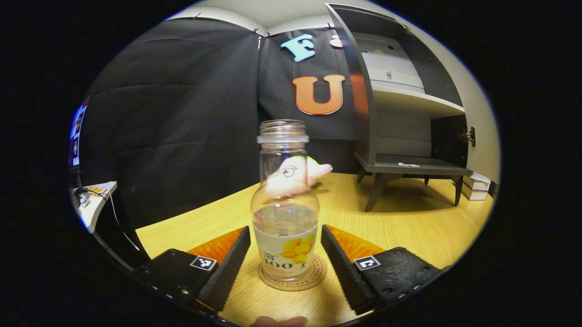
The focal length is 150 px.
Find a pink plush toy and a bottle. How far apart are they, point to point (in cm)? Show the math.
Pink plush toy: pixel (285, 182), depth ≈ 11.1 cm
Bottle: pixel (283, 202), depth ≈ 10.8 cm
Gap in the image plane ≈ 1.8 cm
Depth gap = 11.1 - 10.8 = 0.3 cm
Distance = sqrt(gap in the image plane^2 + depth gap^2) = sqrt(1.8^2 + 0.3^2) = 1.8 cm
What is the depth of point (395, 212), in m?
0.30
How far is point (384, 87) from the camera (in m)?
0.22
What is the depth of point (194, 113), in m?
0.55
